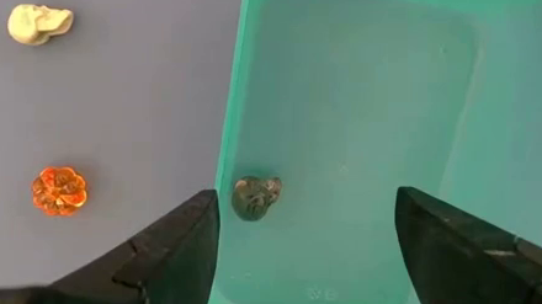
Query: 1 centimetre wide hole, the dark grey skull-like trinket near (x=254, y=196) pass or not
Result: No.
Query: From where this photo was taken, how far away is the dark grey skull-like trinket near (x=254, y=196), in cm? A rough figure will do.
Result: 19 centimetres.
